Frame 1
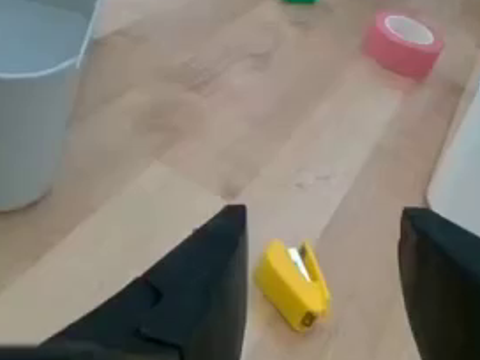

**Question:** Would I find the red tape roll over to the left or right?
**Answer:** right

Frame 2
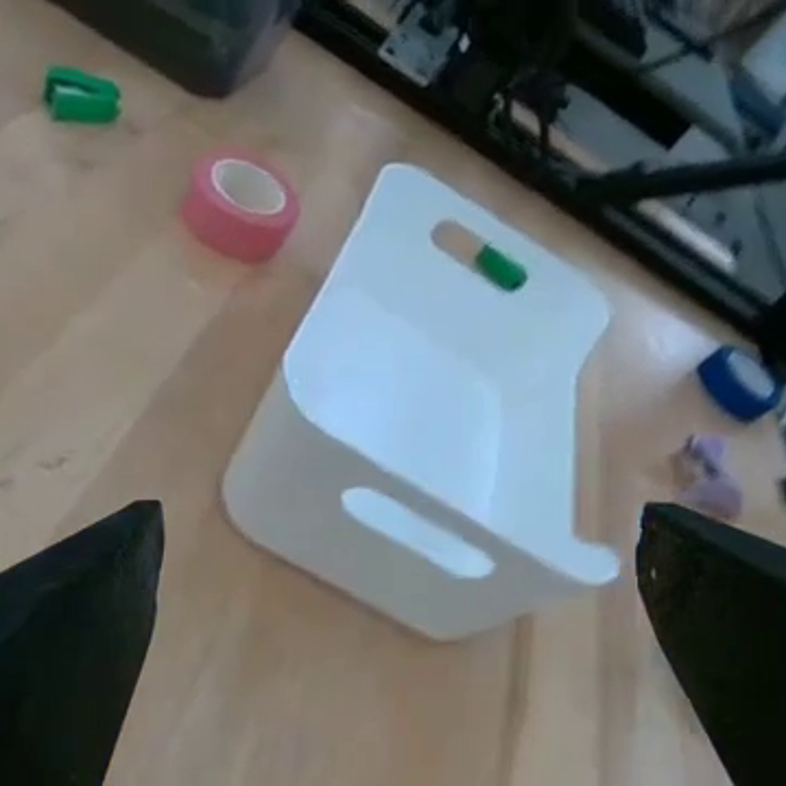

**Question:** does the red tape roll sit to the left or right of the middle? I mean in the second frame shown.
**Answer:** left

